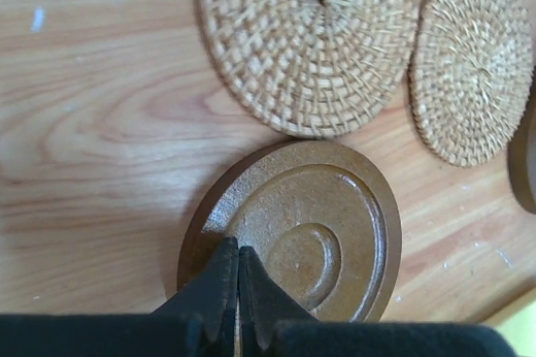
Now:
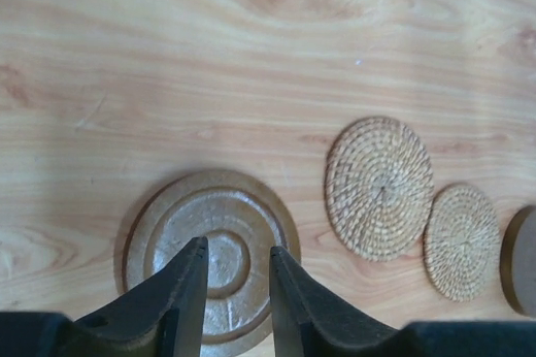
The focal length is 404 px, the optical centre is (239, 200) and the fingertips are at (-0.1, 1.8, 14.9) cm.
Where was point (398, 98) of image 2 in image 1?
out of view
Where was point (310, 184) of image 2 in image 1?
out of view
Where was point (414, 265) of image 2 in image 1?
[397, 122]
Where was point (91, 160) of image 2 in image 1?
out of view
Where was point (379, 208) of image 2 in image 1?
[322, 42]
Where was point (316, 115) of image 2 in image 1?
out of view
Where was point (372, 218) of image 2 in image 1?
[310, 63]
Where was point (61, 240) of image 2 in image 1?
out of view
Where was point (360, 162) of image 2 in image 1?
out of view
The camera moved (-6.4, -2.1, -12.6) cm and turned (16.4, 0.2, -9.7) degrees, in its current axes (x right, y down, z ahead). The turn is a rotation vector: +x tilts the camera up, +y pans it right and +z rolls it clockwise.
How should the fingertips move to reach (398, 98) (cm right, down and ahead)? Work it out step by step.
Same point in image 1: out of view, so can't triangulate
Depth ≈ 31.0 cm
Right of the camera = (x - centre x) * depth / focal length = (398 - 239) * 31.0 / 404 = 12.2 cm
Down from the camera = (y - centre y) * depth / focal length = (98 - 200) * 31.0 / 404 = -7.8 cm
From the fingertips = (right, down, depth) - fingertips = (12.2, -7.8, 31.0) - (-0.1, 1.8, 14.9) = (12.3, -9.6, 16.1) cm
Between the fingers? no
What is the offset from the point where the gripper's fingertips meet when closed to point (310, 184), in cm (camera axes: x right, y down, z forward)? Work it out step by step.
Same point in image 1: out of view, so can't triangulate
Depth ≈ 27.3 cm
Right of the camera = (x - centre x) * depth / focal length = (310 - 239) * 27.3 / 404 = 4.8 cm
Down from the camera = (y - centre y) * depth / focal length = (184 - 200) * 27.3 / 404 = -1.1 cm
From the fingertips = (right, down, depth) - fingertips = (4.8, -1.1, 27.3) - (-0.1, 1.8, 14.9) = (4.9, -2.9, 12.4) cm
Between the fingers? no
